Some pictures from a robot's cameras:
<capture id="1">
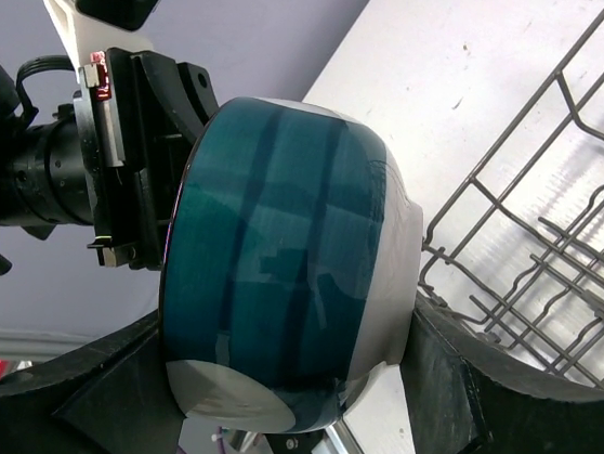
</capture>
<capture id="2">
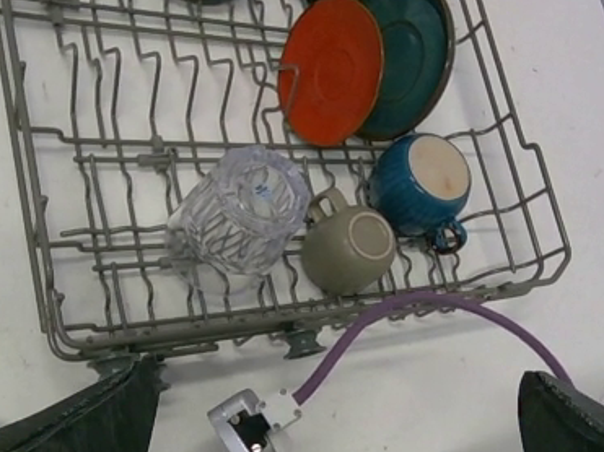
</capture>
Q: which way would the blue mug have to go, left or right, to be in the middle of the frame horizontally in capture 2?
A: left
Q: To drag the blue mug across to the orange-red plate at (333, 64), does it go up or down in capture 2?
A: up
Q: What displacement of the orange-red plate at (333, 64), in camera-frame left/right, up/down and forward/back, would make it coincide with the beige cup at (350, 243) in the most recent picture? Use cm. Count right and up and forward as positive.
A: +1.5, -14.9, -3.3
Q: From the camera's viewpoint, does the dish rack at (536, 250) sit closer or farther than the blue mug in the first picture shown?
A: farther
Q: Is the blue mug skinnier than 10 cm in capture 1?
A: yes
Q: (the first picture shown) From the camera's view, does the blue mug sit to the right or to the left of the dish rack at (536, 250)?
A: left
